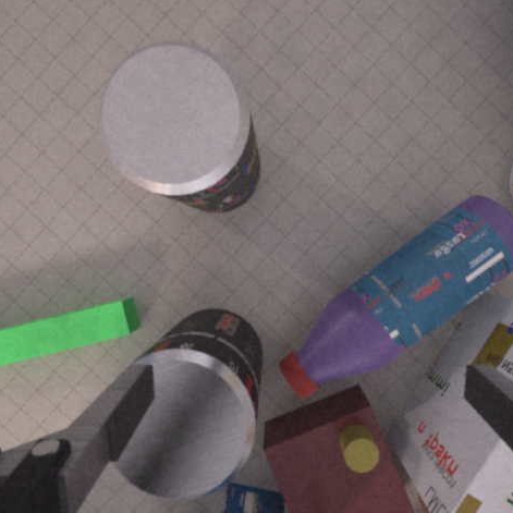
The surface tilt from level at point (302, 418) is 90 degrees.
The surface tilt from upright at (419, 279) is 66 degrees.
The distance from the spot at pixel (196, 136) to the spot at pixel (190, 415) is 0.126m.
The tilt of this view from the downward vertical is 4 degrees.
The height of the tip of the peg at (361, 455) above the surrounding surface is 0.017m.
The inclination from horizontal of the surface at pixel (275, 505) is 90 degrees.
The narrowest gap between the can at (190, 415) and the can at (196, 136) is 0.071m.
